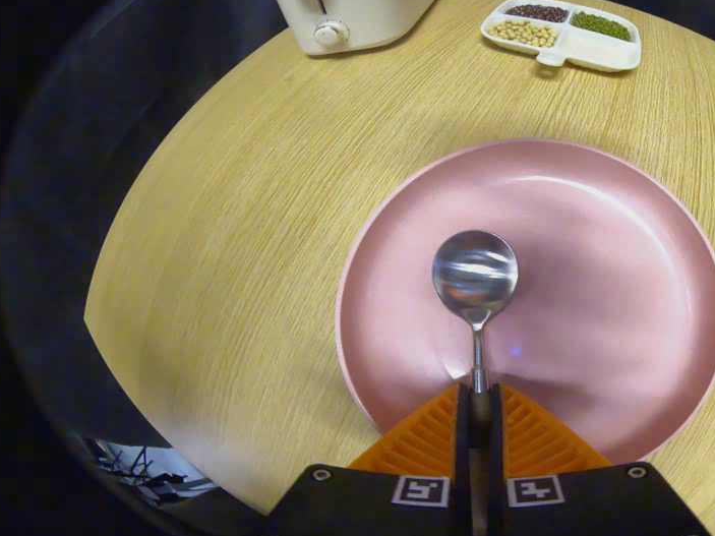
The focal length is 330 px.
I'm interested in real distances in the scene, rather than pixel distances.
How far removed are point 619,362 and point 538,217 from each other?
101mm

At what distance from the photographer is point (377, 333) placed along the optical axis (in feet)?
0.544

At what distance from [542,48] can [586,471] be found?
0.320 m

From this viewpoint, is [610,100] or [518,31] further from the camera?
[518,31]

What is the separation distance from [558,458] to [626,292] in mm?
113

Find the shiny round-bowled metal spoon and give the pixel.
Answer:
(475, 274)

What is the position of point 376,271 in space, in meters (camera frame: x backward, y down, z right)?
(-0.172, 0.002, 0.010)

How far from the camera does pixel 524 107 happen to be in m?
0.195

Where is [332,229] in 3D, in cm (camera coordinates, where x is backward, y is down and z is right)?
(-21.3, -2.8, -1.7)

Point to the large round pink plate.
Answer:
(614, 283)

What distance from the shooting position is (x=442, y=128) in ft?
0.692

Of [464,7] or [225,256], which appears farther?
[464,7]

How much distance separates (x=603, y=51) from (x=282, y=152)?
30.1 cm

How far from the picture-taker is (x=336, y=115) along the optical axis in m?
0.252

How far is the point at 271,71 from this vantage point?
0.323 meters

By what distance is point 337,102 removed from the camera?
258mm

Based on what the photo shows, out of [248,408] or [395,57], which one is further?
[395,57]

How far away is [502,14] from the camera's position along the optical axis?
0.736 feet

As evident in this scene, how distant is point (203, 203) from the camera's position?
0.899ft

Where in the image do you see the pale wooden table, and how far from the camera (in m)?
(229, 212), 0.256 m
